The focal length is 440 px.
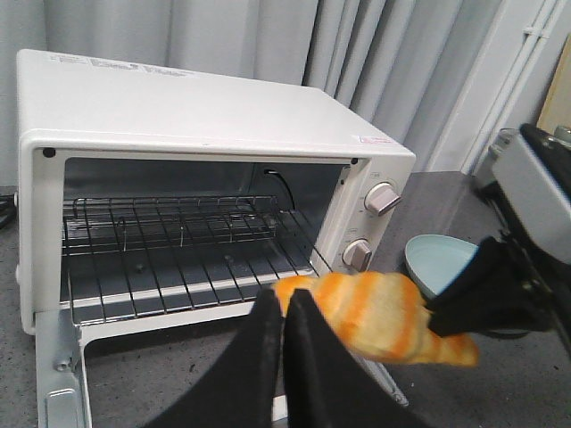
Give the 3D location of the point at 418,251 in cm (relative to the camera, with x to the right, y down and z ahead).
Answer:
(19.9, 8.6, 65.8)

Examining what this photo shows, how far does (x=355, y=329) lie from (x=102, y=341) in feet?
0.810

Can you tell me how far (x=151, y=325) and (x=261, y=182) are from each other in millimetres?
301

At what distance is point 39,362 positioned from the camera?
1.073 ft

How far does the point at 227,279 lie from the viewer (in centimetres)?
46.2

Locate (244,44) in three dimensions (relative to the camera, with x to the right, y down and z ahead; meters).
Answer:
(-0.059, -0.211, 0.616)

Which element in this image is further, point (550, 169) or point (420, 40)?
point (420, 40)

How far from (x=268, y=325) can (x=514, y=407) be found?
0.476 meters

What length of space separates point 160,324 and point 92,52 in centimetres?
36.1

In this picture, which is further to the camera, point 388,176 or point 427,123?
point 427,123

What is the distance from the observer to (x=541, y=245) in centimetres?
22.0

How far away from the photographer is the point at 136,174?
556mm

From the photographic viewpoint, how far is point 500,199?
10.58 inches

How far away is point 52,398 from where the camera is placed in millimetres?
307

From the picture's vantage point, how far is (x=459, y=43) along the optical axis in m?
0.867

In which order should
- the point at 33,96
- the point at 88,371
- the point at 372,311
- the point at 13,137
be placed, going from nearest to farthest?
the point at 372,311
the point at 33,96
the point at 88,371
the point at 13,137

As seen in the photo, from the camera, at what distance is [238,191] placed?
0.650 metres
